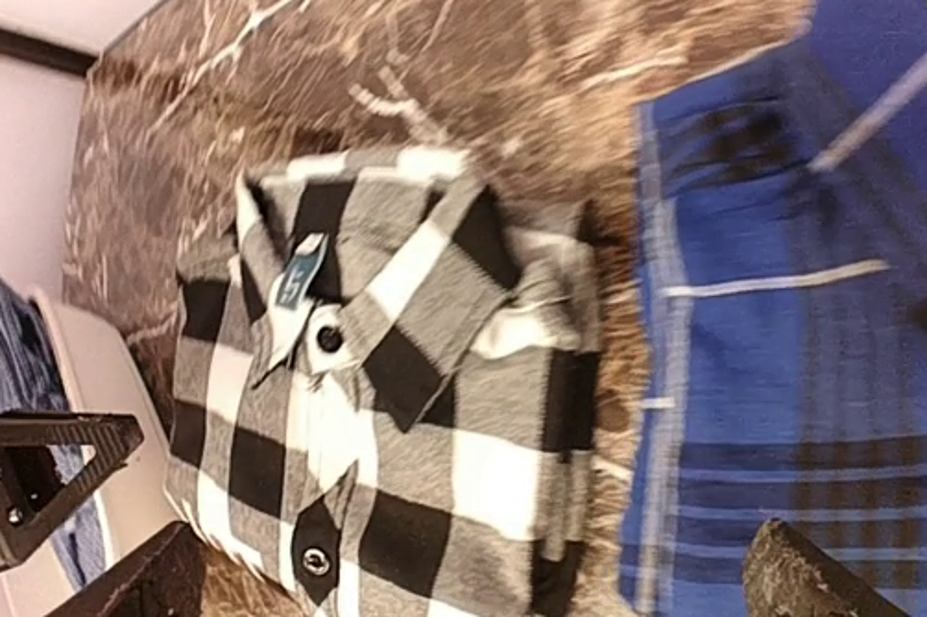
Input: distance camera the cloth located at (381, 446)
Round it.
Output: That's 10 in.
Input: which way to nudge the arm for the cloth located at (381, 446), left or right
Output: Easy: left.
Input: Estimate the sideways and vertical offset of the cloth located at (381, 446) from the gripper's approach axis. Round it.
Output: It's 1 in left and 4 in down.
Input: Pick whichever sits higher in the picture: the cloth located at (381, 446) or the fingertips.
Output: In the picture, the cloth located at (381, 446) appears higher than the fingertips.
